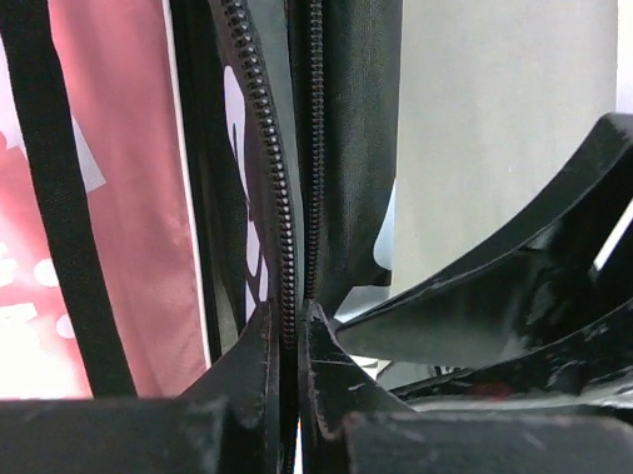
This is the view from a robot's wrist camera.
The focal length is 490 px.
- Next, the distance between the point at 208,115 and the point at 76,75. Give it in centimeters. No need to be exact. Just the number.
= 5
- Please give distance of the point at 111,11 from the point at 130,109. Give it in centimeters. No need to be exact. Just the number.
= 4
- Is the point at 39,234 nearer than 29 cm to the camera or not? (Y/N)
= Y
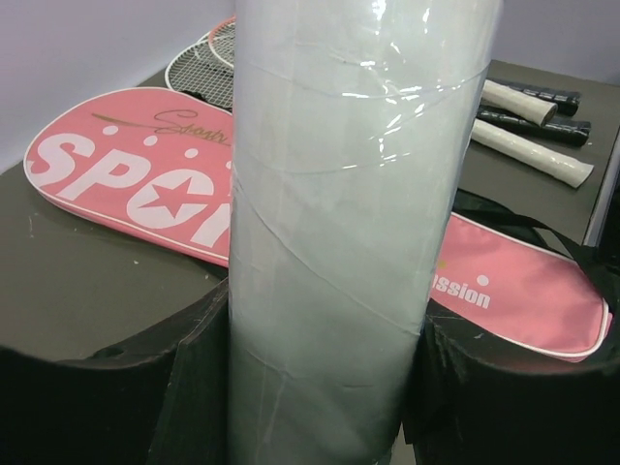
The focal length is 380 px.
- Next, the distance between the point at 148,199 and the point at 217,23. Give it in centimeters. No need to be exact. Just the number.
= 53
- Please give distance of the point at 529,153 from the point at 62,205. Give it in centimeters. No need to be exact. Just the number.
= 56
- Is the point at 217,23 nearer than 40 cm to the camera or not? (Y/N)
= N
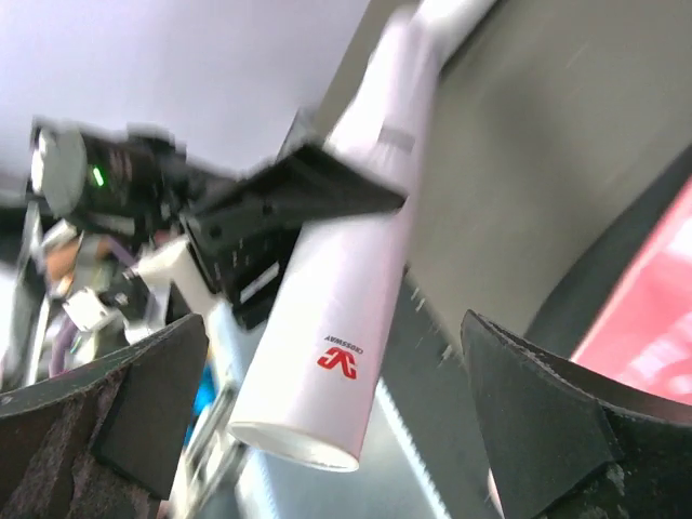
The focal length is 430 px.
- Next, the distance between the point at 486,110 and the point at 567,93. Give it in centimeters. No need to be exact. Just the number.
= 9
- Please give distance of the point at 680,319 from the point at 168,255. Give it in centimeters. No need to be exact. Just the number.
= 33
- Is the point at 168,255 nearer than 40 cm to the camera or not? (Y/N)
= Y
